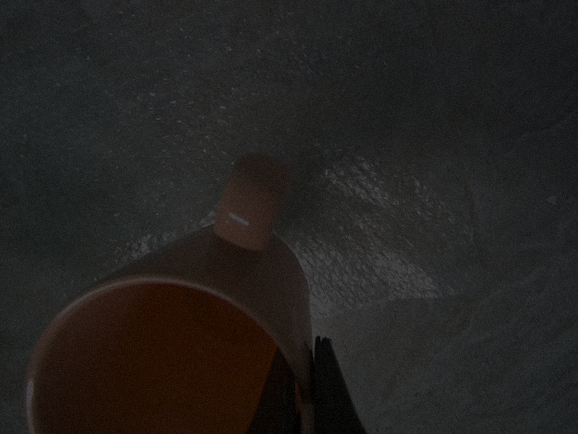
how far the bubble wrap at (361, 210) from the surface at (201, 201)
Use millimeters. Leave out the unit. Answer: 151
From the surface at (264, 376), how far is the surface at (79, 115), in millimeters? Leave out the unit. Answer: 265
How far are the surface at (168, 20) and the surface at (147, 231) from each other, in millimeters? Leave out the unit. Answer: 177
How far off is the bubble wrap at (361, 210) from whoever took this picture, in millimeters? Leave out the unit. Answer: 225
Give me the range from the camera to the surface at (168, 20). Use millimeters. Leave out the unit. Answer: 215
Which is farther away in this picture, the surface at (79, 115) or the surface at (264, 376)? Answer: surface at (79, 115)
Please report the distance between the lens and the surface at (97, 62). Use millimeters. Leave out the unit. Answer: 225
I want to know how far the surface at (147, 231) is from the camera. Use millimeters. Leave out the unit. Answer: 244
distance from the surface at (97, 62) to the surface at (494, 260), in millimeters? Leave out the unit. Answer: 403
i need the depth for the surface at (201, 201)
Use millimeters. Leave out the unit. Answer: 235
